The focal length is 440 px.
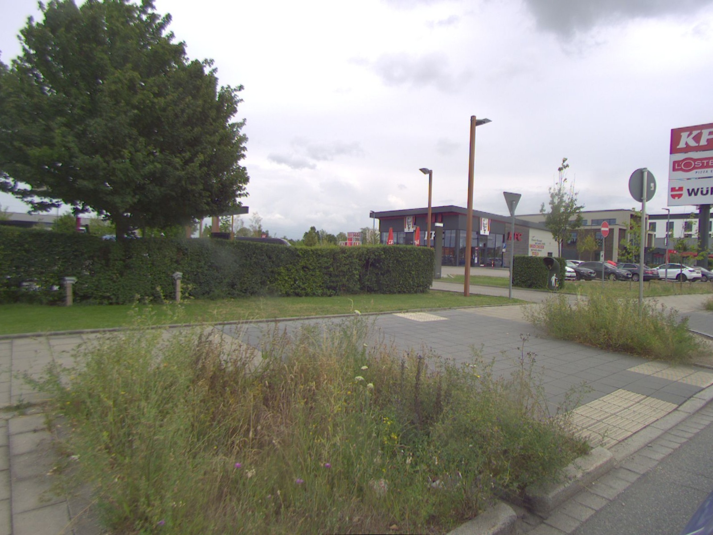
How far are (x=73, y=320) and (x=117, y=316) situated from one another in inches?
24.9

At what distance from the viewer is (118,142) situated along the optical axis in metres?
7.90

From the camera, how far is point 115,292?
9336 mm

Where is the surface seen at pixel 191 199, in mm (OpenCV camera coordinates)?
(-3337, -1348, 9205)

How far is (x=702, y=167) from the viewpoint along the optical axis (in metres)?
56.6

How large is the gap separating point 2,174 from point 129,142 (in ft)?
8.39

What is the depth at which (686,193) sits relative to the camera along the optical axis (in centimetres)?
5790

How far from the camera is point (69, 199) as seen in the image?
8933 mm

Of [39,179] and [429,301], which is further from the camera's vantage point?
[429,301]

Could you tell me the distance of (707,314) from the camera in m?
12.0

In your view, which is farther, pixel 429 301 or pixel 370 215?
pixel 370 215

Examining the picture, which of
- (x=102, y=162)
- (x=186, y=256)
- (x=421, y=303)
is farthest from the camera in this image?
(x=421, y=303)

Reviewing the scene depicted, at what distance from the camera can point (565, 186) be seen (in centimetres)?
2099

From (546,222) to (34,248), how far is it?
19475 mm

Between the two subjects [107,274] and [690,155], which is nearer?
[107,274]

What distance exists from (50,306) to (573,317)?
940 cm

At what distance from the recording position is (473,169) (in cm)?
1463

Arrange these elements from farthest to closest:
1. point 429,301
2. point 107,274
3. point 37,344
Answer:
point 429,301
point 107,274
point 37,344

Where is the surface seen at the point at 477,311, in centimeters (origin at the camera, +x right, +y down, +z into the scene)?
(291, 101, 1043)

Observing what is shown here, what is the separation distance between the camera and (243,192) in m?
11.1

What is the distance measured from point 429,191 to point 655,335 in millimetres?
19473

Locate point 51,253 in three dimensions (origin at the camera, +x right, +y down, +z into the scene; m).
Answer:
(-5.79, -0.26, 8.76)

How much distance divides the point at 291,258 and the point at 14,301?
5.87 meters
